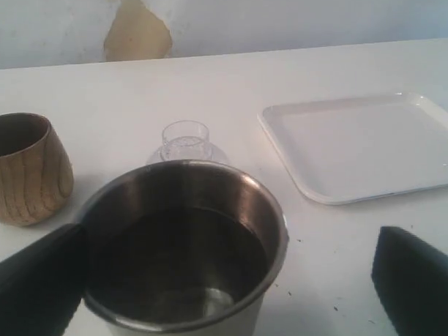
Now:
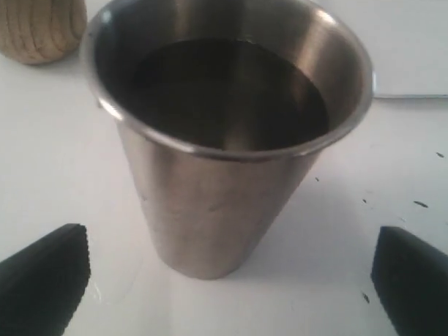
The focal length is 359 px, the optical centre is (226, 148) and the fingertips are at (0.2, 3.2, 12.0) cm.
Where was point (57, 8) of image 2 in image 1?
[46, 179]
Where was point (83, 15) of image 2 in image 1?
[69, 177]
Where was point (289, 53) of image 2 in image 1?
[230, 210]
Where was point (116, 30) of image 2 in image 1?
[88, 223]
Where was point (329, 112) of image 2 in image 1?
[266, 253]
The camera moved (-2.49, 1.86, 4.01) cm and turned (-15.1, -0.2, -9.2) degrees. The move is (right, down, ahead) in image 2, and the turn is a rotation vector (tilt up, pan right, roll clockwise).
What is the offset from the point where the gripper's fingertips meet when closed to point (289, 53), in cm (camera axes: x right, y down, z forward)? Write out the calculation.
Same point in image 1: (230, 210)
Lens distortion: small
With the camera's turn undone = (230, 210) rotated by (15.1, 0.2, 9.2) degrees = (229, 115)
Parallax in y = 115 − 53 = 62 px
Pixels from centre = 115 − 148 = -33 px
Depth = (focal length × move down − pixels from centre × move ahead) ÷ parallax = (359 × 1.86 − (-33) × 4.01) ÷ 62 = (667.74 − (-132.33)) ÷ 62 = 800.07 ÷ 62 = 12.9 cm
Right of the camera = (x − centre x) × depth ÷ focal length = (289 − 226) × 12.9 ÷ 359 = 2.3 cm
Down from the camera = (y − centre y) × depth ÷ focal length = (53 − 148) × 12.9 ÷ 359 = -3.4 cm
Offset = (right, down, depth) − fingertips = (2.3, -3.4, 12.9) − (0.2, 3.2, 12.0) = (2.1, -6.6, 0.9) cm
Between the fingers? no
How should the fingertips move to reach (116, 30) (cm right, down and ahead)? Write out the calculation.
Same point in image 1: (88, 223)
Lens distortion: small
With the camera's turn undone = (88, 223) rotated by (15.1, 0.2, 9.2) degrees = (89, 105)
Parallax in y = 105 − 30 = 75 px
Pixels from centre = 105 − 148 = -43 px
Depth = (focal length × move down − pixels from centre × move ahead) ÷ parallax = (359 × 1.86 − (-43) × 4.01) ÷ 75 = (667.74 − (-172.43)) ÷ 75 = 840.17 ÷ 75 = 11.2 cm
Right of the camera = (x − centre x) × depth ÷ focal length = (116 − 226) × 11.2 ÷ 359 = -3.4 cm
Down from the camera = (y − centre y) × depth ÷ focal length = (30 − 148) × 11.2 ÷ 359 = -3.7 cm
Offset = (right, down, depth) − fingertips = (-3.4, -3.7, 11.2) − (0.2, 3.2, 12.0) = (-3.6, -6.9, -0.8) cm
Between the fingers? no
